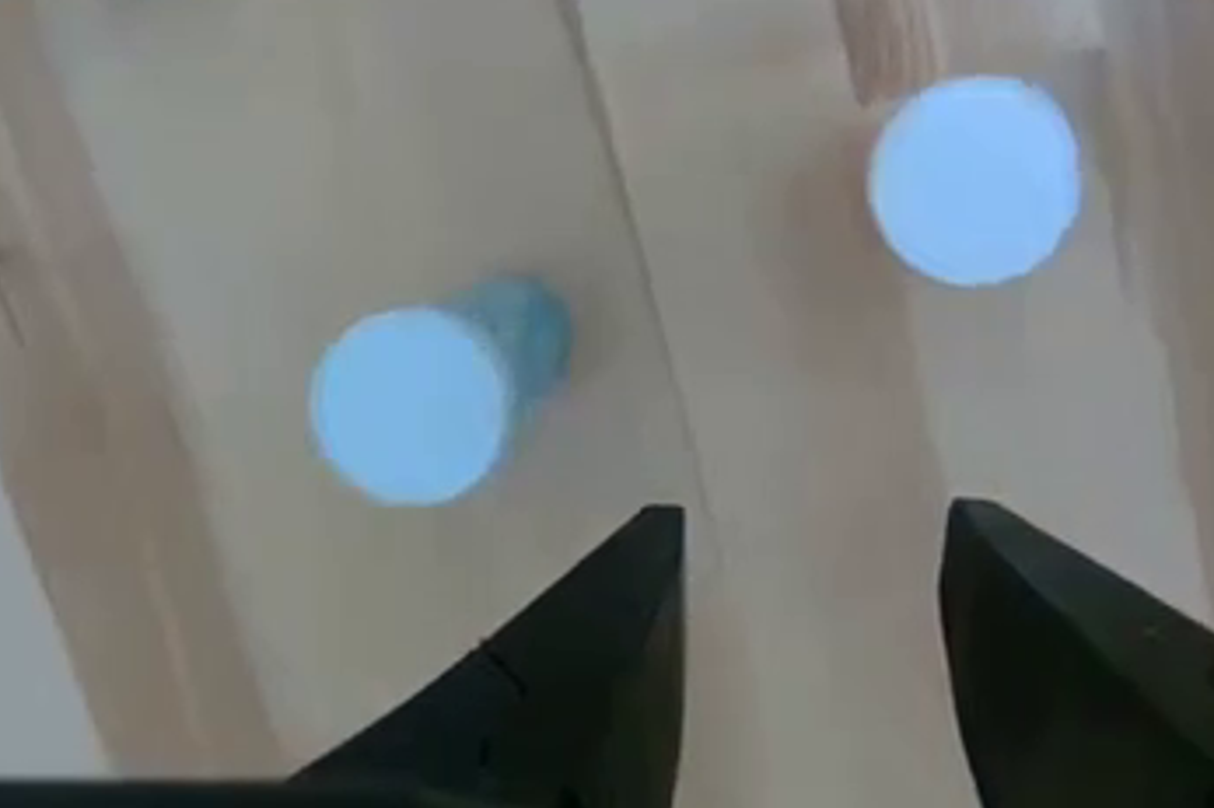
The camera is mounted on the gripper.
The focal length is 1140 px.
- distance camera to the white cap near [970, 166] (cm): 14.3
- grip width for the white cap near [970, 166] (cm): 2.6
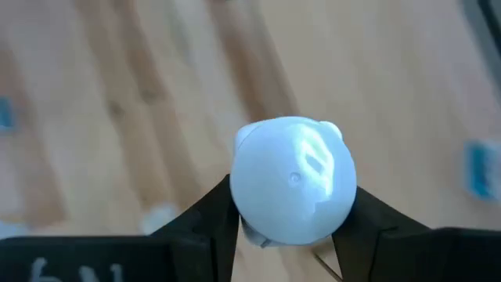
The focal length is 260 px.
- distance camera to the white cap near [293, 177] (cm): 7.4
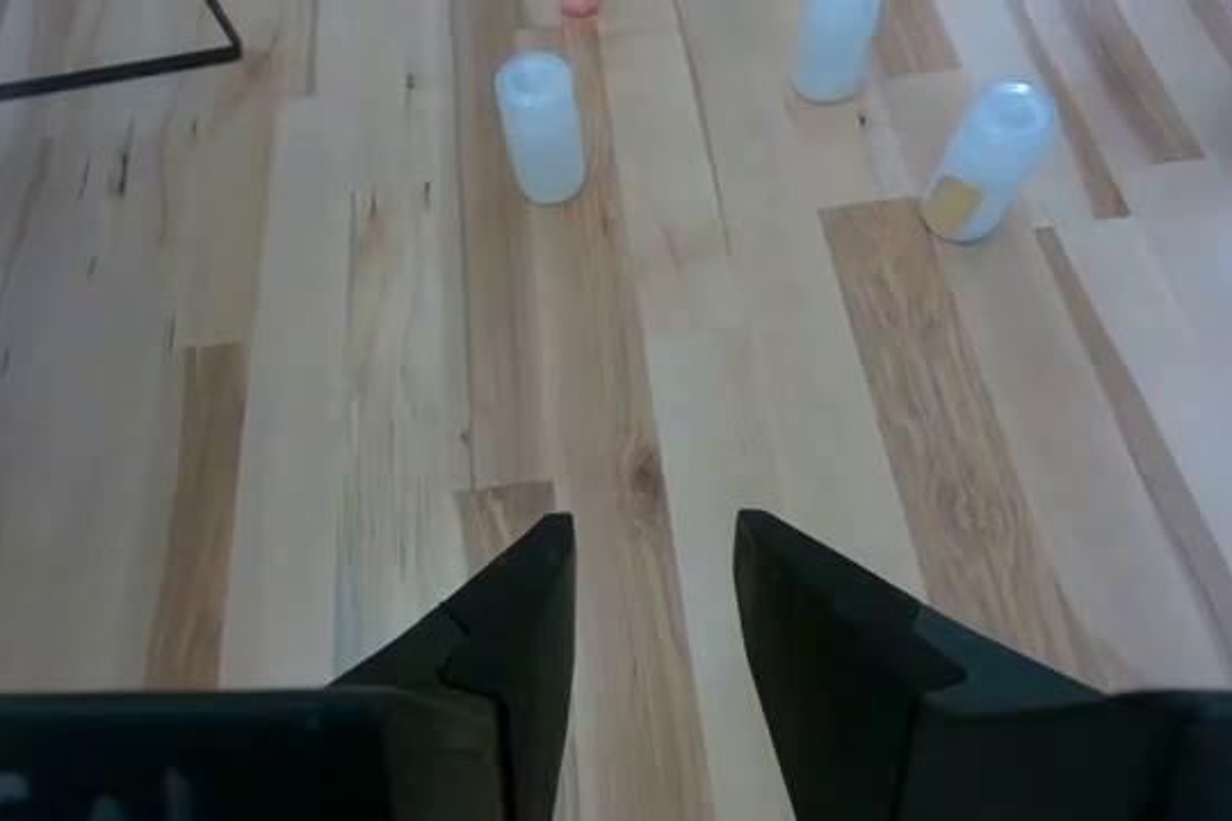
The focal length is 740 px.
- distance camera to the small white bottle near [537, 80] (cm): 30.4
